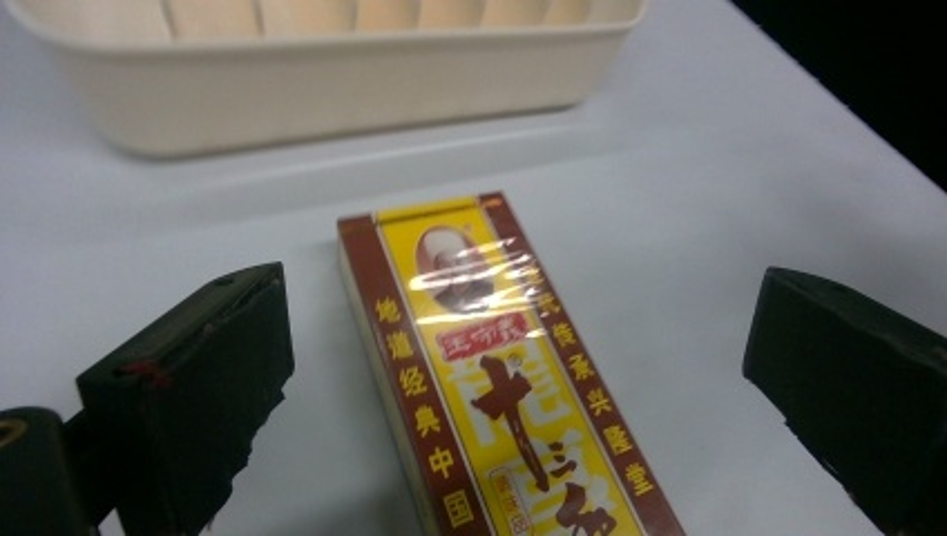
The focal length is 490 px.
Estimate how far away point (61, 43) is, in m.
0.127
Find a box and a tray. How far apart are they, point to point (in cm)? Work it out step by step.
Box: pixel (501, 378), depth: about 13.3 cm
Tray: pixel (333, 77), depth: about 16.5 cm
Offset across the image: about 11.0 cm
Depth offset = 16.5 - 13.3 = 3.2 cm
Distance = sqrt(offset across the image^2 + depth offset^2) = sqrt(11.0^2 + 3.2^2) = 11.5 cm
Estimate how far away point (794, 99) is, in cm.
31.5
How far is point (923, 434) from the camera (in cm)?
6.0
